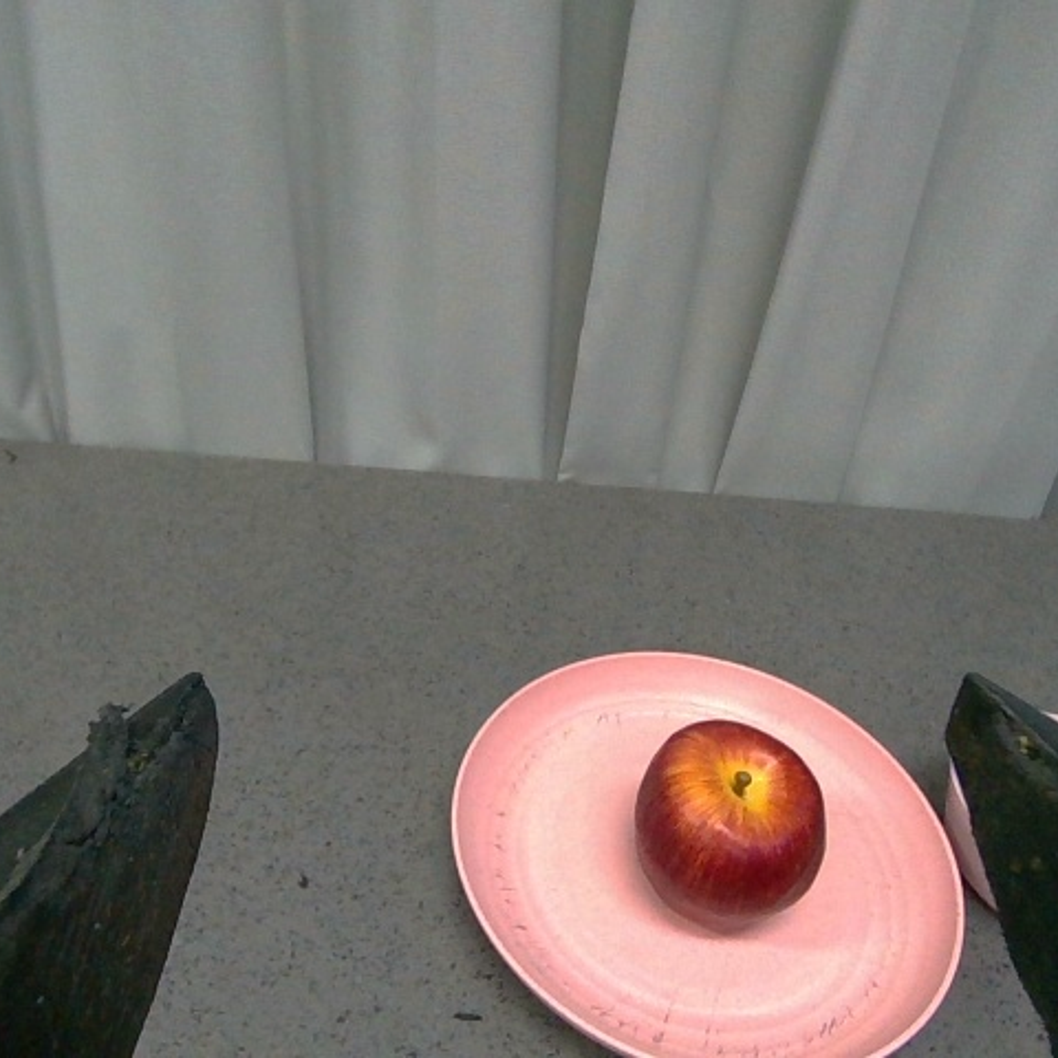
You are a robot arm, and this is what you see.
Taking x to grow rightward, would the offset dx = x_centre - x_object for the apple be positive or negative?

Negative

Does the right side of the frame lie nearer to the apple than the left side does?

Yes

